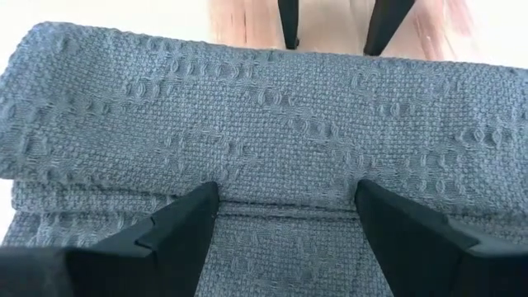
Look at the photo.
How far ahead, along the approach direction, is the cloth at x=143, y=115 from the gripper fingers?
~0.9 inches
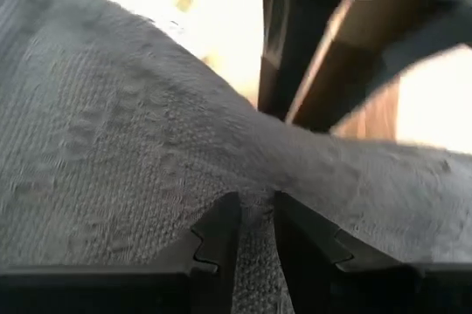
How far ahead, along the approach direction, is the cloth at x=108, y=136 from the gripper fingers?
~0.5 inches
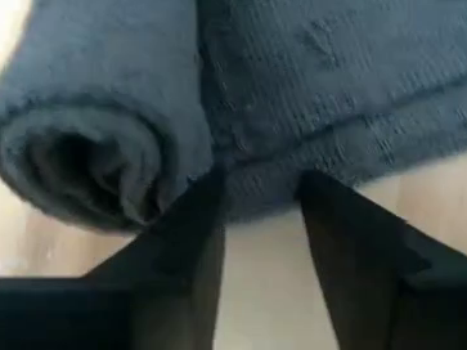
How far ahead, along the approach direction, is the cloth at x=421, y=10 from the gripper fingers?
~0.8 inches
